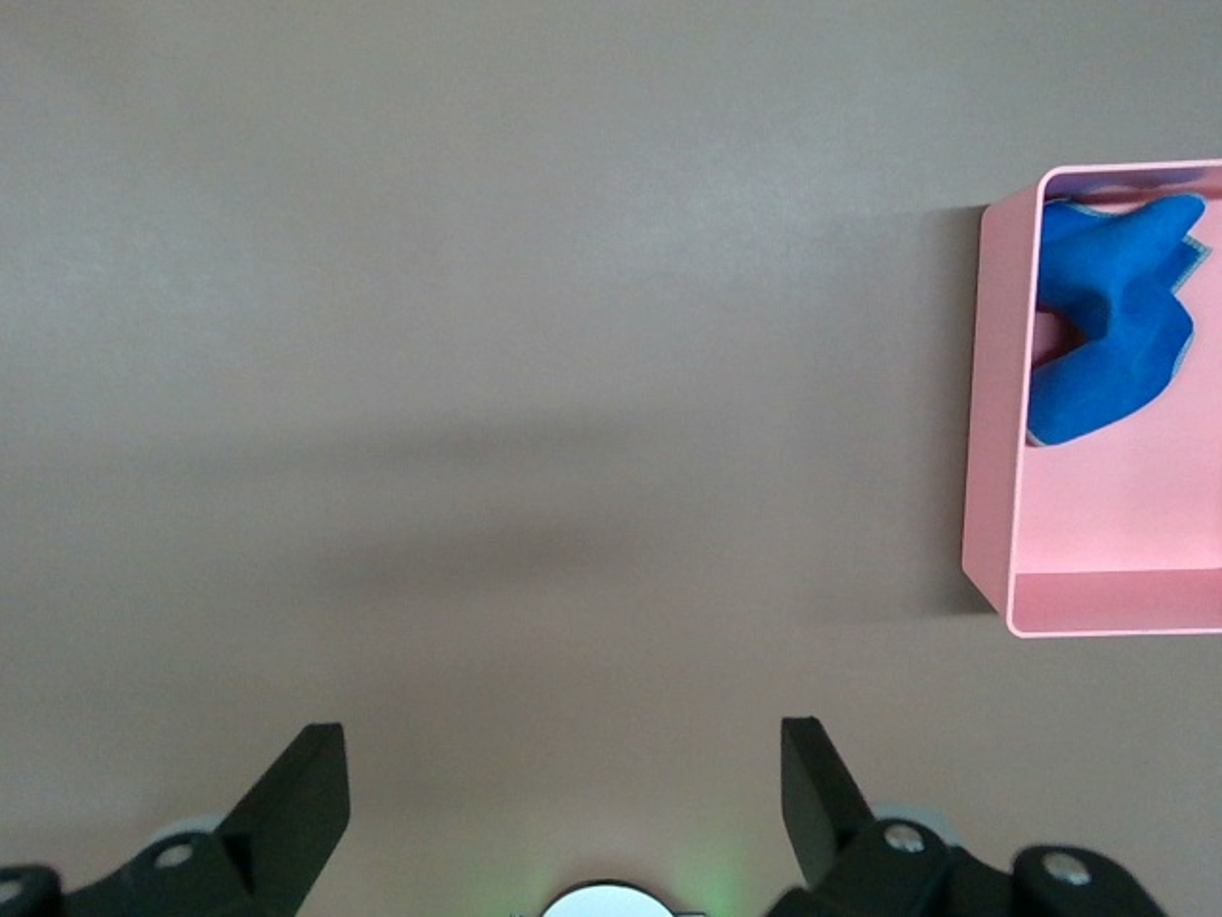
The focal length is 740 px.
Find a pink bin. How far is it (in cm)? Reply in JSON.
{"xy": [1093, 533], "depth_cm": 61.4}
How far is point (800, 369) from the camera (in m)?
0.597
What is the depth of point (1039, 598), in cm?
57.8
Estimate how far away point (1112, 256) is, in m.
0.508
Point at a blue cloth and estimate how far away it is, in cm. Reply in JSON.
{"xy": [1114, 272], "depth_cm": 50.4}
